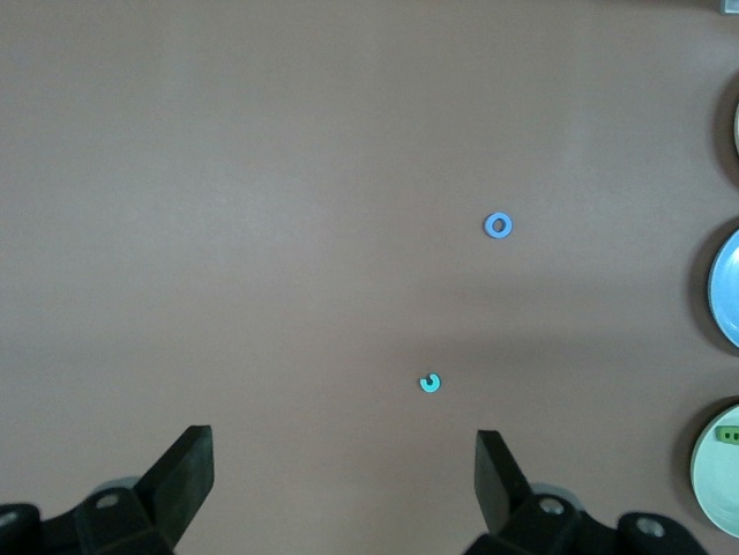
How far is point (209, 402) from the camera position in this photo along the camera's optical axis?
0.594 meters

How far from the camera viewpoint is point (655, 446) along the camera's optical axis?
61.4 centimetres

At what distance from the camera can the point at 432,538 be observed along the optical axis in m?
0.618

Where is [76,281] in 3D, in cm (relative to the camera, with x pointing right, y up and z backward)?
(-38.5, 0.1, -57.7)

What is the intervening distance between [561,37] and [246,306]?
534 mm

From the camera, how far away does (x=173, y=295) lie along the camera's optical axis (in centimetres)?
58.1

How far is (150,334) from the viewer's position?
0.585m

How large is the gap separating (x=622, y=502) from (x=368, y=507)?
355 mm

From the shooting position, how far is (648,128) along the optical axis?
1.902 ft

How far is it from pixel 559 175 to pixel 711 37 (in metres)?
0.259

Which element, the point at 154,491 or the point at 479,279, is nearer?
the point at 154,491

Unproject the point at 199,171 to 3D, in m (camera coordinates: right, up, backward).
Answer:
(-0.222, 0.141, -0.569)

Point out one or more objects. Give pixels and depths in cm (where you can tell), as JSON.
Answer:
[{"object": "ring", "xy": [499, 226]}, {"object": "table", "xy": [343, 486], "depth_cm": 60.9}]

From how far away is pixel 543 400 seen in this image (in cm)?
60.7

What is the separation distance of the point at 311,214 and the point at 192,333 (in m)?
0.221

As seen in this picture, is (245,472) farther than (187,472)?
Yes

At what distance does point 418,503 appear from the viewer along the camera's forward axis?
24.18 inches
